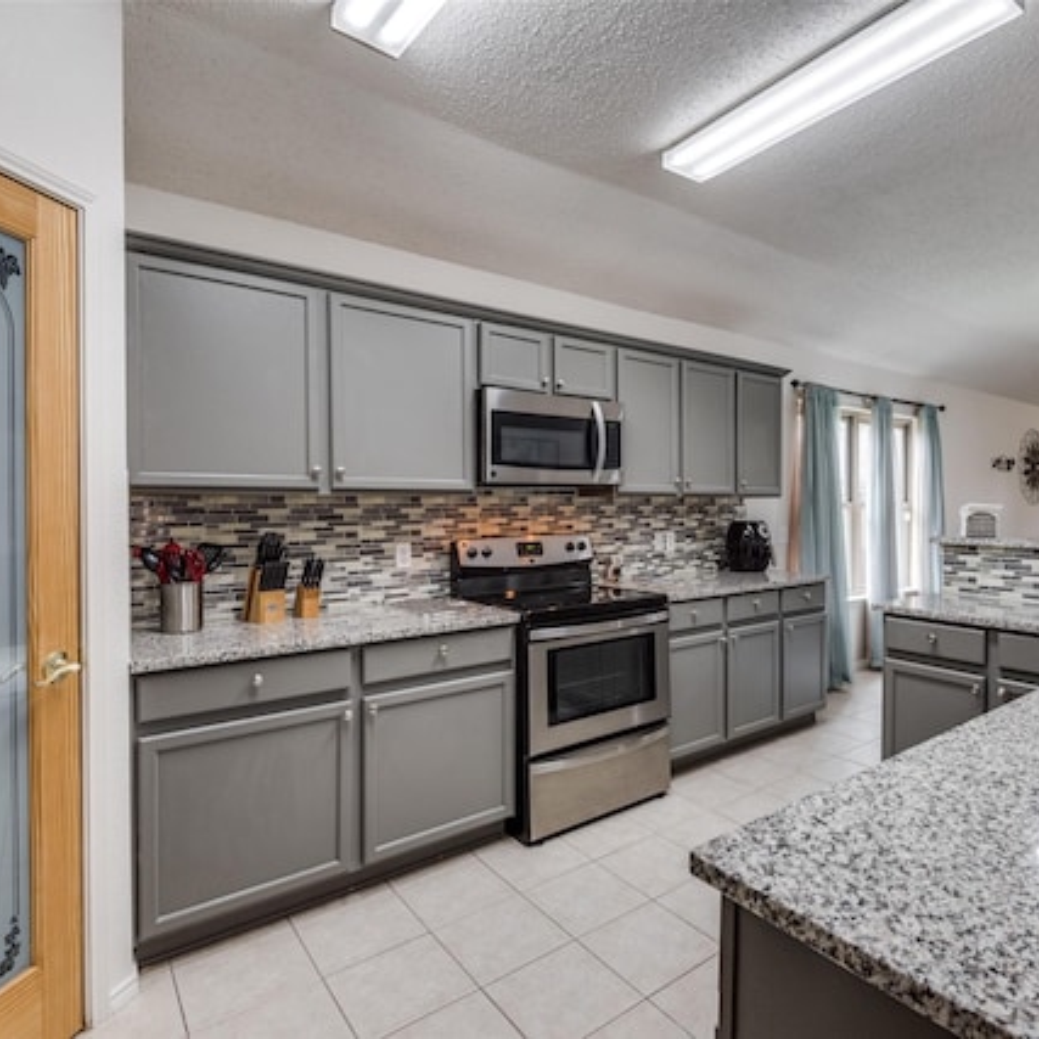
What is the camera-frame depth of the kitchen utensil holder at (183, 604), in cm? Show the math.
Opposite edges: (180, 581), (180, 635)
Actual size across the line of sight ≈ 18.2 cm
Size in pixels = 635 − 581 = 54 px
Focal length ≈ 690 px
Distance from the camera = focal length × actual size ÷ size in pixels = 690 × 18.2 ÷ 54 = 232.6 cm
